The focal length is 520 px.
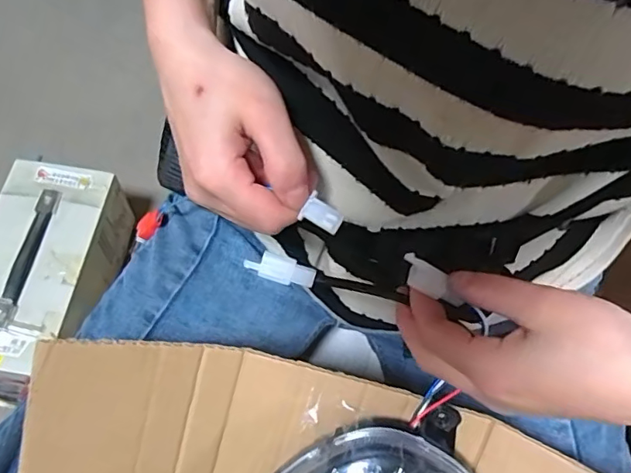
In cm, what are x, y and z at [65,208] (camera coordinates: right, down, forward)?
(-34.5, -3.7, 69.5)

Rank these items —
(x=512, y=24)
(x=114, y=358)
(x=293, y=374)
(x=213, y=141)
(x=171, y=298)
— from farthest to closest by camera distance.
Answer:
(x=171, y=298)
(x=293, y=374)
(x=114, y=358)
(x=213, y=141)
(x=512, y=24)

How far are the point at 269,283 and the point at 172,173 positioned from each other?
11.0 centimetres

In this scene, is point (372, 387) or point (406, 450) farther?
point (372, 387)

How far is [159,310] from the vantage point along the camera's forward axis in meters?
0.351

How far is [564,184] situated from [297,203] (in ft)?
0.444

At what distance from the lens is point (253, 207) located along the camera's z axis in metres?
0.244

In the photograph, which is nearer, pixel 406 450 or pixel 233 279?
pixel 406 450

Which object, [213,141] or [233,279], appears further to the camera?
[233,279]

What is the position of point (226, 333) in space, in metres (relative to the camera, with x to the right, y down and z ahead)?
(-0.066, 0.071, 0.372)

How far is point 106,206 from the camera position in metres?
0.717

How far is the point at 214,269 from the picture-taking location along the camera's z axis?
379mm

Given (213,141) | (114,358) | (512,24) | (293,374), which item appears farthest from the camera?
(293,374)

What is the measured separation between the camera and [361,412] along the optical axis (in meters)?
0.310

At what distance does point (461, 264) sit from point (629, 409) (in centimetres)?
11.5

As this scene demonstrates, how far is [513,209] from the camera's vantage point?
0.932 feet

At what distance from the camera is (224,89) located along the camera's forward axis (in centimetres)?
23.6

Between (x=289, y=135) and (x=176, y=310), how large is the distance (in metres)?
0.173

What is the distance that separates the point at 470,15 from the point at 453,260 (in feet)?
0.532

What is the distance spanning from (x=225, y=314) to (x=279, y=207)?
153 mm

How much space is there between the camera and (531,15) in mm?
154

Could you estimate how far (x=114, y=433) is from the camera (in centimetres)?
28.3

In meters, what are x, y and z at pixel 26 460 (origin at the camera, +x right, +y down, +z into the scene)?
(-0.156, 0.121, 0.263)
